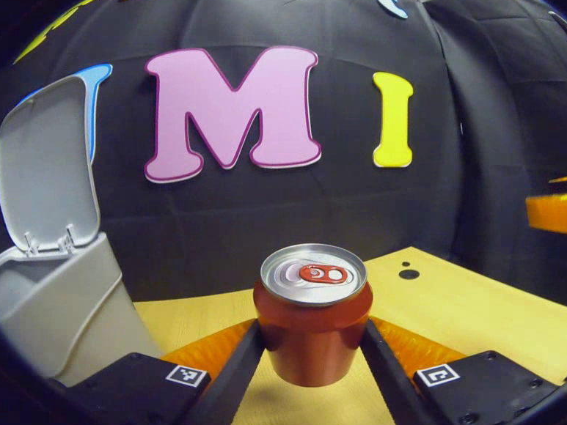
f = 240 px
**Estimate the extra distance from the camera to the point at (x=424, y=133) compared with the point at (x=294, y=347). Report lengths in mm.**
457 mm.

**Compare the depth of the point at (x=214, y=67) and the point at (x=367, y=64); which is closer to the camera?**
The point at (x=214, y=67).

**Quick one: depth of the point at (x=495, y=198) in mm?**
550 mm.

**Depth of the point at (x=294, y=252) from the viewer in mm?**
121 mm.

